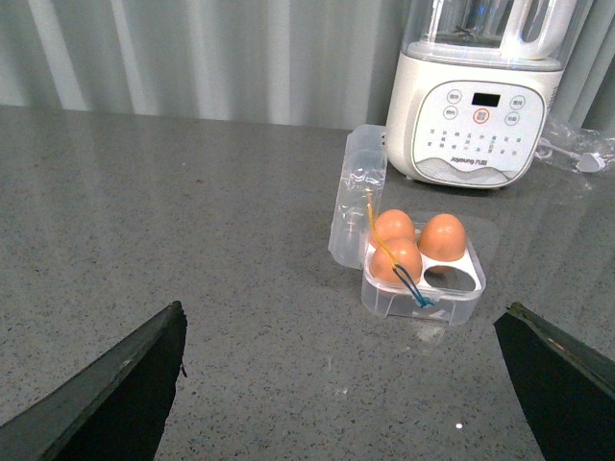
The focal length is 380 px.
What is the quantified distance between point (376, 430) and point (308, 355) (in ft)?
0.236

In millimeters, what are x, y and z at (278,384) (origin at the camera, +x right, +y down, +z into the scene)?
(-20, 104, 267)

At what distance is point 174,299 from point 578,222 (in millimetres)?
498

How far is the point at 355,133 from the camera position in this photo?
315mm

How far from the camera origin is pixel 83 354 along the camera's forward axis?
0.923 ft

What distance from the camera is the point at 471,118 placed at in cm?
47.3

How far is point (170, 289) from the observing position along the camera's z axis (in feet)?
1.131

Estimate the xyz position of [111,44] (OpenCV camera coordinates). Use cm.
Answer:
(-37.4, -36.8, 72.8)

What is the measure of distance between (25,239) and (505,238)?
1.751ft

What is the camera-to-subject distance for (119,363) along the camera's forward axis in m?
0.074

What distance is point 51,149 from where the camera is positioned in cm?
61.7

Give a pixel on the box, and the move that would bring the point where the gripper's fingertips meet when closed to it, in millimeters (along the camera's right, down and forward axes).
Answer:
[424,304], offset (85, 33, 205)

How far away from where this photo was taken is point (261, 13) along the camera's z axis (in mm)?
680

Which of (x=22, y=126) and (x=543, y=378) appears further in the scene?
(x=22, y=126)

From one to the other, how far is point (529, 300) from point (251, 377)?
267 millimetres

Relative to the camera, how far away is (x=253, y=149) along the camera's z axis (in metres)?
0.658

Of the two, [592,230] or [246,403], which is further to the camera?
[592,230]
